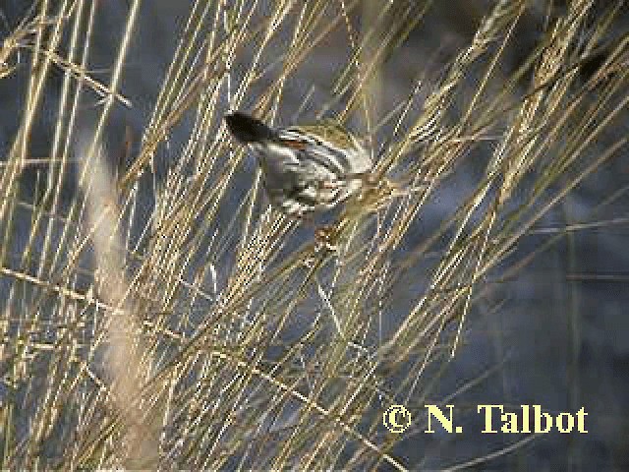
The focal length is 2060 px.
depth reading for the bird at [306, 162] ... 1114 mm
the bird at [306, 162] grasp width ... 54 mm
